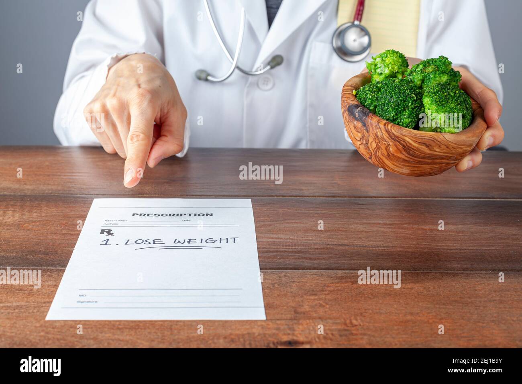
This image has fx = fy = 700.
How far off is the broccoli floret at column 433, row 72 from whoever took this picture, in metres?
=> about 0.603 metres
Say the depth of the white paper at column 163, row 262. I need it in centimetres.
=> about 56.0 centimetres
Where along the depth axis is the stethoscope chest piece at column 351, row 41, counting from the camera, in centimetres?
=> about 91.4 centimetres
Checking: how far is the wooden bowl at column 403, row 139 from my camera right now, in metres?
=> about 0.577 metres
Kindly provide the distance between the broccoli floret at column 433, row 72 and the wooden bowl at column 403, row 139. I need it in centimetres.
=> about 7.2 centimetres
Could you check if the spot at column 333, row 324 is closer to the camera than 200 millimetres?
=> no
